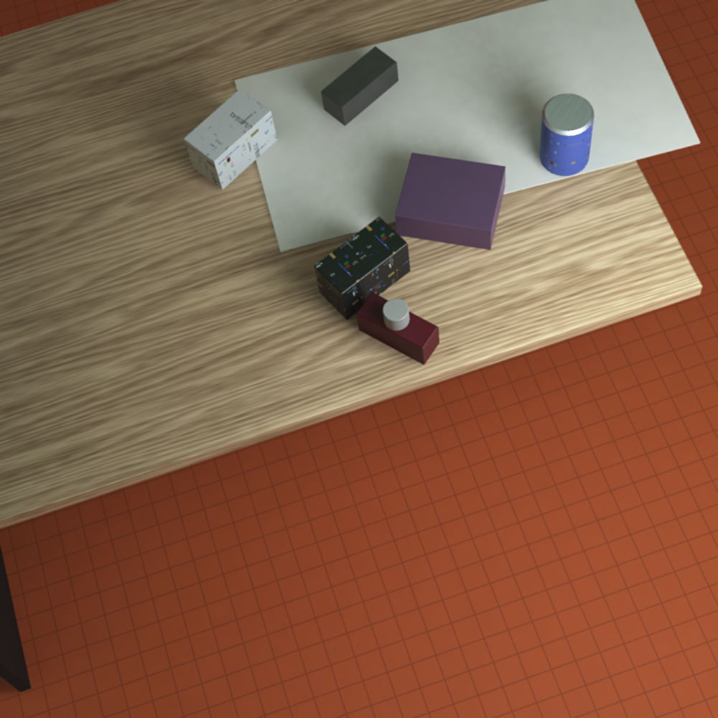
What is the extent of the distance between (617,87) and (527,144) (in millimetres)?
173

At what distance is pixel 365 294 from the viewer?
1.93 m

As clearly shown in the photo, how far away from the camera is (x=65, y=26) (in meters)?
2.24

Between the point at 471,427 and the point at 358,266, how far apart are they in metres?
0.78

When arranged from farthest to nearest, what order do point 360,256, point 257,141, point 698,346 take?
point 698,346 → point 257,141 → point 360,256

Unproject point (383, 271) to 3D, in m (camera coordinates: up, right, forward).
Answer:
(0.124, 0.035, 1.918)

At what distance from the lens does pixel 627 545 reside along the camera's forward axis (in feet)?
8.11

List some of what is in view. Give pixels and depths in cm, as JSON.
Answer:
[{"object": "block", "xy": [360, 85], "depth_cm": 207.6}]

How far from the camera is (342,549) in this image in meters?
2.51

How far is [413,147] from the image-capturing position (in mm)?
2073

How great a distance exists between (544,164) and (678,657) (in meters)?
0.93

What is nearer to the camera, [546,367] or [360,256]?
[360,256]

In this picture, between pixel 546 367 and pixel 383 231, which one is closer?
pixel 383 231

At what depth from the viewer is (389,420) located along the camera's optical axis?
8.607 ft

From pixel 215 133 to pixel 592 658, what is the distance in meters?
1.12

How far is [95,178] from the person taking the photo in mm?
2098

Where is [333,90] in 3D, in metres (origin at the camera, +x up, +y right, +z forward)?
(0.411, -0.039, 2.077)

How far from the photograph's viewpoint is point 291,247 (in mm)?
2009
